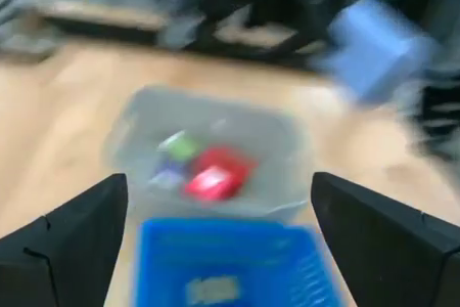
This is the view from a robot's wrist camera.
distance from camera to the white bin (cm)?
39.0 cm
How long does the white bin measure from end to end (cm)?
21.0 cm
